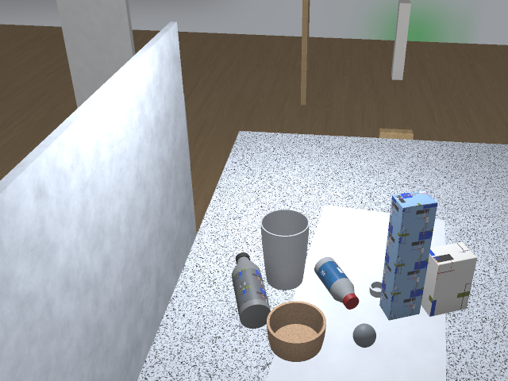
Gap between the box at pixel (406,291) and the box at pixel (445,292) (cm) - 1.5 cm
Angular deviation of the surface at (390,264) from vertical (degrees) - 0 deg
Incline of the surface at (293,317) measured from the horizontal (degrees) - 82 deg
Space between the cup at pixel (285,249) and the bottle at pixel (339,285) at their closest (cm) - 2.1 cm
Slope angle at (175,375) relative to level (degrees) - 0 deg
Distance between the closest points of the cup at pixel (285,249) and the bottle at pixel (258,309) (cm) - 1.1 cm
